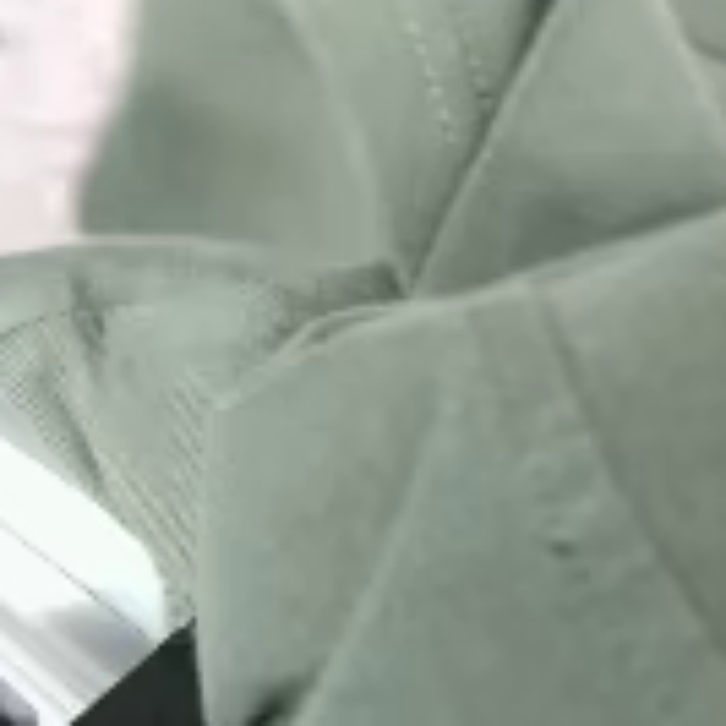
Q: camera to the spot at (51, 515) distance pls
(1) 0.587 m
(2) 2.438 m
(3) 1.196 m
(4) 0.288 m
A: 1
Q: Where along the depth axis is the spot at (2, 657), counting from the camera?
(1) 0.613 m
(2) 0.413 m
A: 1
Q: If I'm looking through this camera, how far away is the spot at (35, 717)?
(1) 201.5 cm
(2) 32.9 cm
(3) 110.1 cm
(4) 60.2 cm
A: 4
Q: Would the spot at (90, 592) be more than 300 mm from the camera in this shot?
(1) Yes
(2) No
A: 1
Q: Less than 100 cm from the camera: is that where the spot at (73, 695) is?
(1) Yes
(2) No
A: 1
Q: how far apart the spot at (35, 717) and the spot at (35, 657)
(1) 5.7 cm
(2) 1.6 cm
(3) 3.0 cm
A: 3
